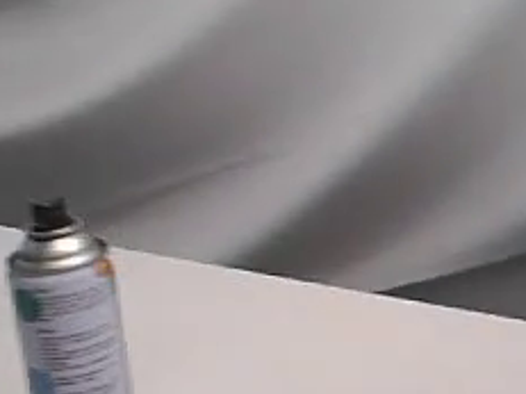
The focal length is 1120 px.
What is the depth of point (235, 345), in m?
0.806
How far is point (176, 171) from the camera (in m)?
1.246
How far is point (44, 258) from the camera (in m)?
0.618
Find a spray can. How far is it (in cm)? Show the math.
Location: (60, 272)
Edges: (22, 345), (121, 328)
Span in the image = sqrt((121 - 22)^2 + (345 - 328)^2) = 100 px
True span ≈ 5.5 cm
Distance from the camera = focal length * true span / span in the image = 1120 * 5.5 / 100 = 61.6 cm
